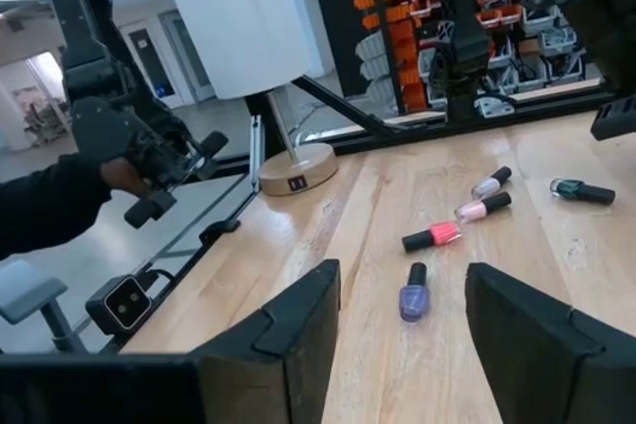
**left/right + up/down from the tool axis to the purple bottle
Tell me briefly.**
Shift it 3.4 cm to the right and 12.8 cm down.

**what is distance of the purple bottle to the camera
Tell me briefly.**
I'd say 33.2 cm.

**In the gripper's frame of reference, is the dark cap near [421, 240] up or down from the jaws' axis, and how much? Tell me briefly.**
Move the gripper 11.8 cm down.

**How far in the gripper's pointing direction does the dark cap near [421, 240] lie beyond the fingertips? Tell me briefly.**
Around 27.3 cm forward.

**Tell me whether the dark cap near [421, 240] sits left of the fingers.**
Nope.

